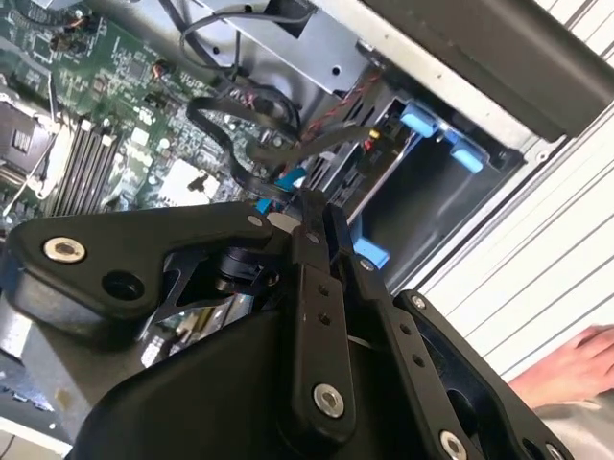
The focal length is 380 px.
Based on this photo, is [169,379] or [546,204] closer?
[169,379]

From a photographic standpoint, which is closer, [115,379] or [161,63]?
[115,379]

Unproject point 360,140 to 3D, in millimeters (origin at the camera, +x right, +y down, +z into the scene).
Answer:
(27, -44, 190)

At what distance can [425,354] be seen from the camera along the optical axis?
0.089 m

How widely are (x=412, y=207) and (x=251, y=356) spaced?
0.714ft

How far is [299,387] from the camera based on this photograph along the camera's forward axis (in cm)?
6.5

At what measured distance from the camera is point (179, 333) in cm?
43.4

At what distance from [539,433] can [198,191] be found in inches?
12.80

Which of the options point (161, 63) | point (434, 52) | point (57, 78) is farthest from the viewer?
point (57, 78)

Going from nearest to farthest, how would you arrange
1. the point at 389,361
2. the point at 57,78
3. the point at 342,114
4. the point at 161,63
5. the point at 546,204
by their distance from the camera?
the point at 389,361 < the point at 342,114 < the point at 161,63 < the point at 57,78 < the point at 546,204

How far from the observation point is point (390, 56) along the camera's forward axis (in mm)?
158

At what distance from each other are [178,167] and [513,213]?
318mm

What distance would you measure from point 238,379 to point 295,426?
15 millimetres

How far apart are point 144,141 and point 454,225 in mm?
278

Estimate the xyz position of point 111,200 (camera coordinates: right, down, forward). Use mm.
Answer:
(-194, -27, 378)

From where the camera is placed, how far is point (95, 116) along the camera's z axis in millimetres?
340

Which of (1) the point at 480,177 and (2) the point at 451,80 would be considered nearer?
(2) the point at 451,80

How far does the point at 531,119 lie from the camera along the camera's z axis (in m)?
0.165

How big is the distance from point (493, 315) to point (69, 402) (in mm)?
437

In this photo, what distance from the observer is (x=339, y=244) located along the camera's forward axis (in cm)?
13.2

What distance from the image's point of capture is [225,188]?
1.169 feet

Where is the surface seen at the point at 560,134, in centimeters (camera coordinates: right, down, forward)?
(11.3, -4.2, 16.7)

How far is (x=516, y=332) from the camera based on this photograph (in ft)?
1.396
